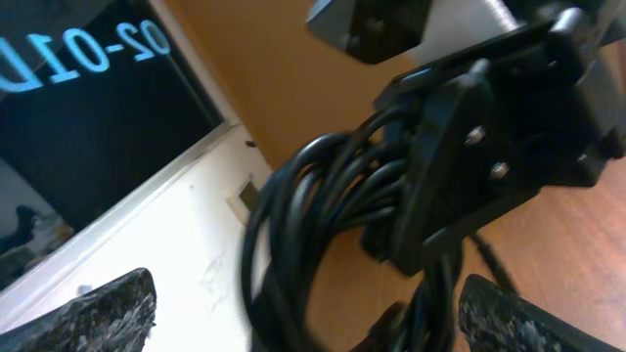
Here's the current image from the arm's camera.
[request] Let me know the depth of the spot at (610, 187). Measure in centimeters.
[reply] 57 cm
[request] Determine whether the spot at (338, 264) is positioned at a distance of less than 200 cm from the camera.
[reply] Yes
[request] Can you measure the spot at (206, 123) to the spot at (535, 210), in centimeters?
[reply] 79 cm
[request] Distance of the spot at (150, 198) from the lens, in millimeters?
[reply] 589 mm
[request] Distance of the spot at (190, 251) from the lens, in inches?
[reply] 24 in
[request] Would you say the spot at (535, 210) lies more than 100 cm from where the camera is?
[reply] No
